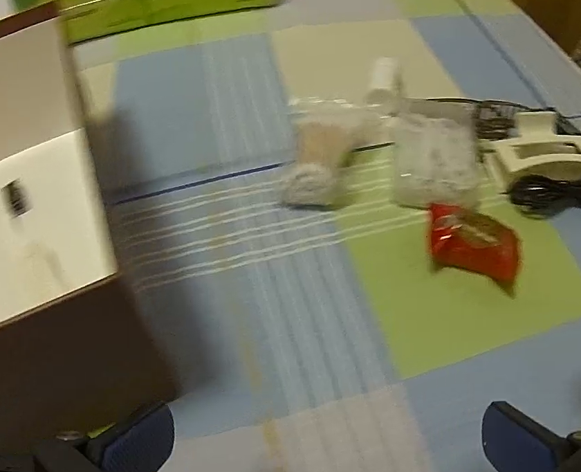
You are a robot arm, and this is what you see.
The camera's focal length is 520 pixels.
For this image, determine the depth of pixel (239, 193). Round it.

35cm.

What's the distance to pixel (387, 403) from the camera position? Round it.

That's 26cm.

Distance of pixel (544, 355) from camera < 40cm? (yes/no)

yes

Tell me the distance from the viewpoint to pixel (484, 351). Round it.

It's about 28cm away.

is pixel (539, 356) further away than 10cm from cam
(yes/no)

yes

